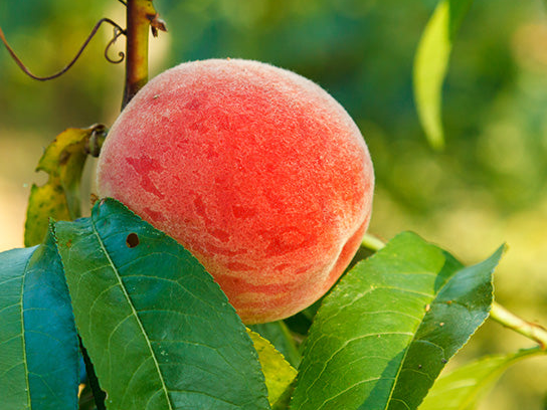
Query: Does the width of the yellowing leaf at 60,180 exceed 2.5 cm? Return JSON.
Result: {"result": false}
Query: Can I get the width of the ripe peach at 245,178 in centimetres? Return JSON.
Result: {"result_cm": 7.1}
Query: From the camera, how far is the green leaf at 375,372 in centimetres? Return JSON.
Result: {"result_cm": 26.6}
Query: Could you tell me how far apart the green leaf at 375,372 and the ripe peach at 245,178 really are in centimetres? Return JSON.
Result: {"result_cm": 5.9}
